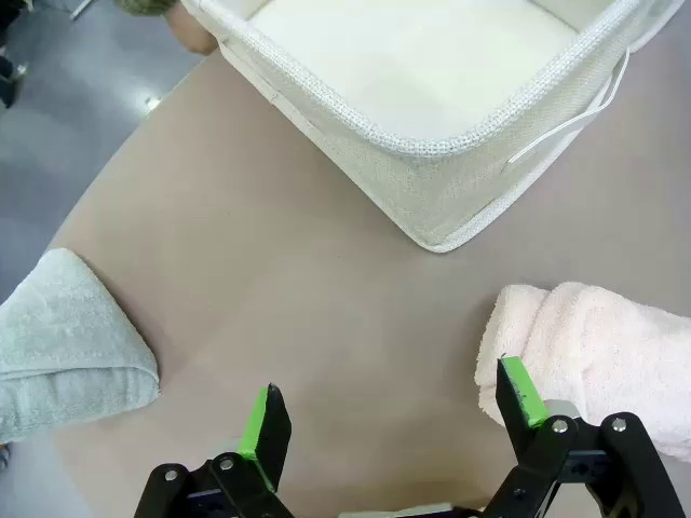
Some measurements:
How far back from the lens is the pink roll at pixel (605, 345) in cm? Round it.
That's 14 cm.
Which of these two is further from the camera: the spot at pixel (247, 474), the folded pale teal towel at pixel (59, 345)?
Looks like the folded pale teal towel at pixel (59, 345).
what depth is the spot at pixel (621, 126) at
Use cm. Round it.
22 cm.
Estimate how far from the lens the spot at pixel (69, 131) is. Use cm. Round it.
About 164 cm from the camera.
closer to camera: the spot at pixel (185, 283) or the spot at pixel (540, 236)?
It's the spot at pixel (540, 236).
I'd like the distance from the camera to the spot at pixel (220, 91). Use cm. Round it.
Looks like 30 cm.
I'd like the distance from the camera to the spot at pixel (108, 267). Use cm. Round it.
The depth is 31 cm.
